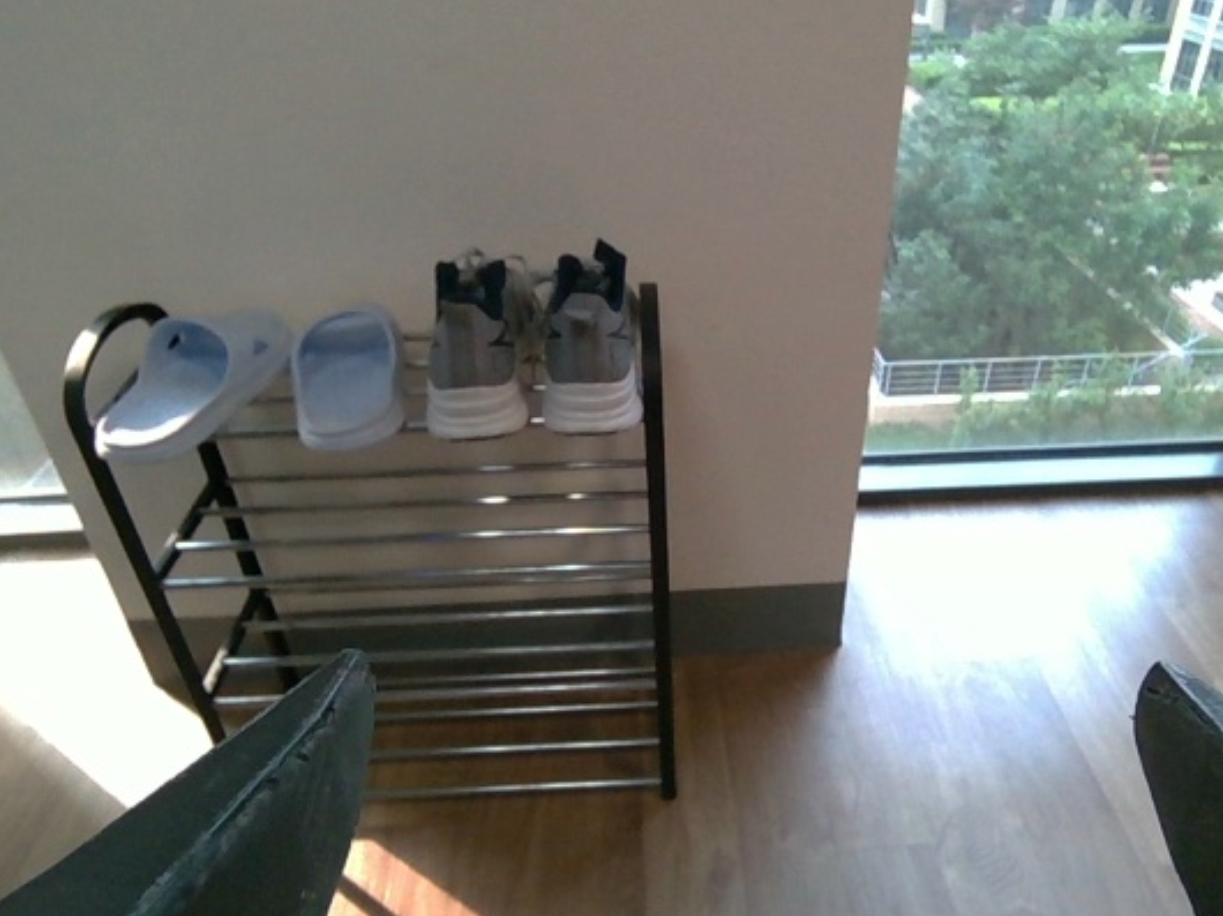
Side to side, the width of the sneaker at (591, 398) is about 6.8 cm.
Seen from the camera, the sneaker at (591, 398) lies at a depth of 73.4 cm.
